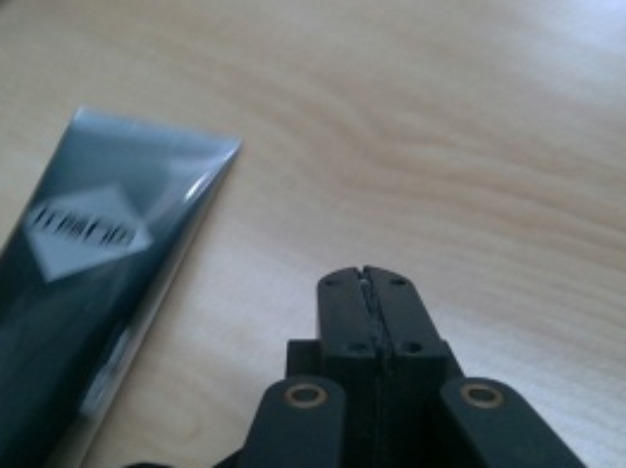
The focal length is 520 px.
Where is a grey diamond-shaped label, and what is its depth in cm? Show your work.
Position in the image: (84, 228)
Endpoints: (32, 245), (134, 211)
Apparent size = sqrt((134 - 32)^2 + (245 - 211)^2) = 108 px
Real size ≈ 3.0 cm
Distance = focal length * real size / apparent size = 520 * 3.0 / 108 = 14.4 cm
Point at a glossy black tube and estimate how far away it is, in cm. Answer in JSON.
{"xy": [17, 395], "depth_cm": 13.1}
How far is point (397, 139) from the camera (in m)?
0.191
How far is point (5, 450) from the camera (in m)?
0.126
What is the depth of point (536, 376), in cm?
15.6
